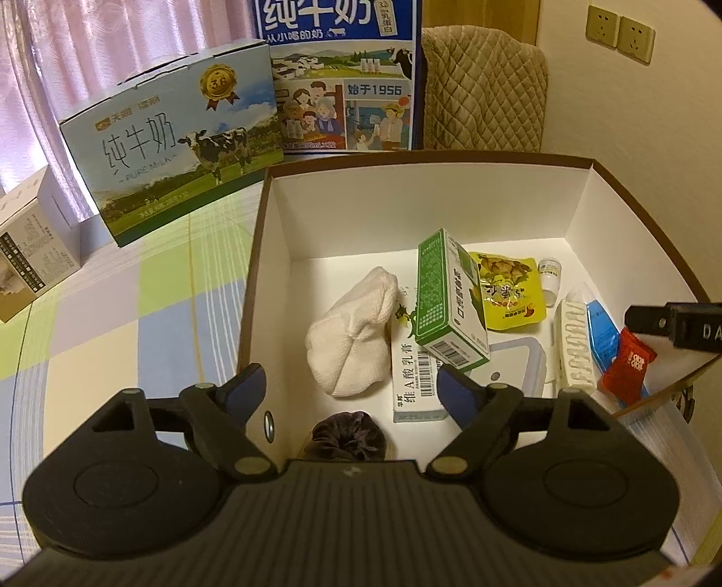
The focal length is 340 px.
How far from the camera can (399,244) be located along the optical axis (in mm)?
351

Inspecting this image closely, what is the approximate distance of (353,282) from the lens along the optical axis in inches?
13.17

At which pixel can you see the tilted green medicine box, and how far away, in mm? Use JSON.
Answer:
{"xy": [447, 298], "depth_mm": 233}

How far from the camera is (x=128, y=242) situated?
1.287 ft

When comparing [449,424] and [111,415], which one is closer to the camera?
[111,415]

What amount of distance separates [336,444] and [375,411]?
2.11 inches

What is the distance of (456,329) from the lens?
0.717 ft

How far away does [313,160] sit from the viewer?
27.5 cm

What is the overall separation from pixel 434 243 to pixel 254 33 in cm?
38.7

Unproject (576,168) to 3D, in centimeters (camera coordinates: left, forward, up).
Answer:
(-24.2, 28.8, 12.8)

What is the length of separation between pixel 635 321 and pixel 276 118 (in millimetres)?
458

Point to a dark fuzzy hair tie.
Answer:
(345, 436)

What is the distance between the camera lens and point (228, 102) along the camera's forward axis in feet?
1.173

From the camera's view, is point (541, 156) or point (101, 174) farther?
point (101, 174)

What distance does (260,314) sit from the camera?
0.640ft

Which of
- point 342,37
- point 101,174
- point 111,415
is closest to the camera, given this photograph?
point 111,415

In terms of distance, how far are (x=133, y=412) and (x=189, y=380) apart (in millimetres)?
222

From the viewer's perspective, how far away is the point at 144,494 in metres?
0.044

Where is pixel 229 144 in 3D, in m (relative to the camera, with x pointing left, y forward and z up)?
(0.163, 0.398, 0.189)
